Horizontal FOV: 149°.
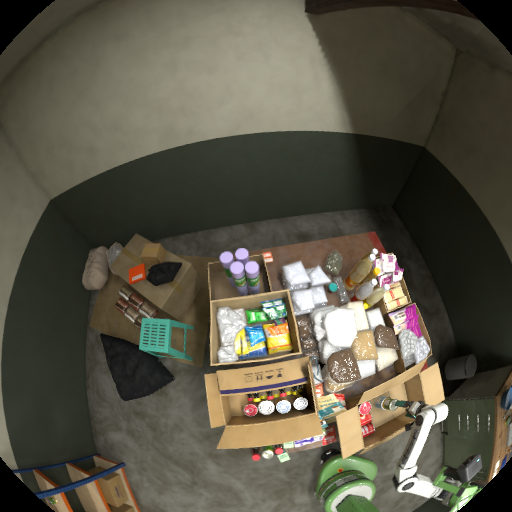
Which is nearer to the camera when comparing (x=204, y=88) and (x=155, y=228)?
(x=204, y=88)

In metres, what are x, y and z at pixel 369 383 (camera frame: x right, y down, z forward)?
(0.605, 0.679, 0.766)

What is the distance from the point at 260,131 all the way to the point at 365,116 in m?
0.98

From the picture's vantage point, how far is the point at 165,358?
1506 mm

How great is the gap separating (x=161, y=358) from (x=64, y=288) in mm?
1348

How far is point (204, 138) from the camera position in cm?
131.5

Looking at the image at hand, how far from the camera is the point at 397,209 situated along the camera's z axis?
90.60 inches

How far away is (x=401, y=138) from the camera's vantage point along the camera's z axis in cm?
142.3

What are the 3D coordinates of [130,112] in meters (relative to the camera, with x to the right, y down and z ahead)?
(-0.914, -1.045, 0.947)

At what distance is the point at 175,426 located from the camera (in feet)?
3.81

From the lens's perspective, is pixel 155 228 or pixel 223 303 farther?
pixel 155 228

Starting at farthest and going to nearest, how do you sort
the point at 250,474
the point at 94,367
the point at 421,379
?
the point at 94,367, the point at 250,474, the point at 421,379

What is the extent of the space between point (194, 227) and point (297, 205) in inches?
47.73

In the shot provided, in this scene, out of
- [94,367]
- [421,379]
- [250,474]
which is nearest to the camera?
[421,379]

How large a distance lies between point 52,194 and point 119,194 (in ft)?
2.89

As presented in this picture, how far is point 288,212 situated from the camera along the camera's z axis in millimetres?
2244

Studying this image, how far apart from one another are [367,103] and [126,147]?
2.06 m

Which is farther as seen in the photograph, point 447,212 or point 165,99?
point 447,212

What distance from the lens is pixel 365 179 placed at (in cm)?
192.2

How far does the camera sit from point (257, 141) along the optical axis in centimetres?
142.3

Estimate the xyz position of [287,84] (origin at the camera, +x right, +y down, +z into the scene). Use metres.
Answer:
(0.227, -1.235, 1.019)

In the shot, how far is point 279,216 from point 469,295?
2493 millimetres

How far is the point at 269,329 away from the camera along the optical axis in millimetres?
882
